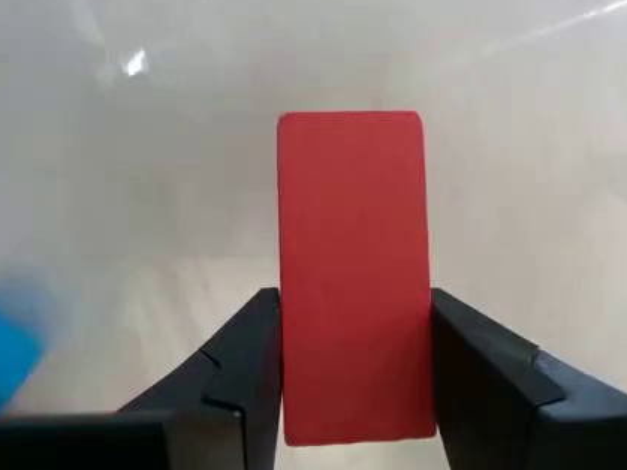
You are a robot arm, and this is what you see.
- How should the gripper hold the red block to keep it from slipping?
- Squeeze it firmly and evenly by its two long sides.
- Does a 0.06m opening suffice to grasp the red bar block at (350, 252) across its width?
- Yes
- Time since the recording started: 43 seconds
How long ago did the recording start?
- 43 seconds ago
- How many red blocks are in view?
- Just one
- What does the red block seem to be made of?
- Painted wood, it seems
- wondering how long the red bar block at (350, 252) is
Give it in m.
- About 0.062m
